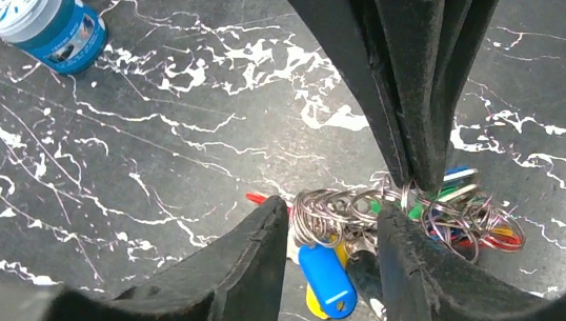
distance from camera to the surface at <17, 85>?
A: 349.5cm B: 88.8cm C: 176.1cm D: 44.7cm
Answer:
D
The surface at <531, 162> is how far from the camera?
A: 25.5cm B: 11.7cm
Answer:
A
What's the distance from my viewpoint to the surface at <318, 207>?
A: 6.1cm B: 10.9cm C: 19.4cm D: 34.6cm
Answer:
C
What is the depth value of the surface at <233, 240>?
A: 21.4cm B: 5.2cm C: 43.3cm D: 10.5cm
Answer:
D
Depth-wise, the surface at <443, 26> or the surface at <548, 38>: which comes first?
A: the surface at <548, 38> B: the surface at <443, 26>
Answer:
B
